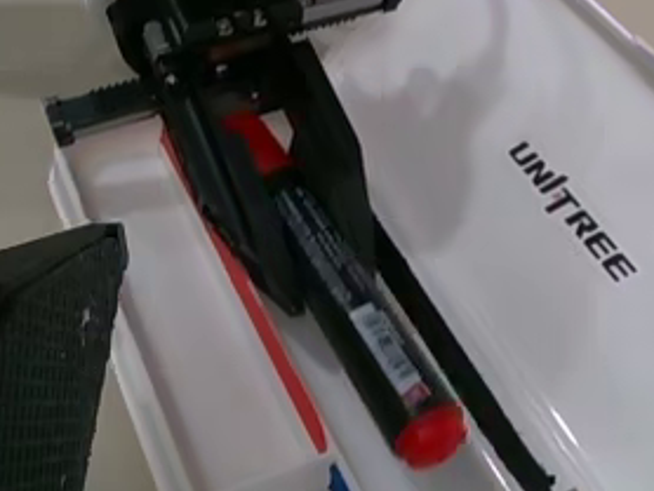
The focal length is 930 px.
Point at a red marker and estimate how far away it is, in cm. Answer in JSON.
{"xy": [419, 416], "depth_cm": 19.6}
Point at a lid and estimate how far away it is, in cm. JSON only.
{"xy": [565, 193], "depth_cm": 28.1}
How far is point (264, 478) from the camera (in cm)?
22.0
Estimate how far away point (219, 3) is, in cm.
23.8
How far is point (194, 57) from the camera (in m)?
0.24
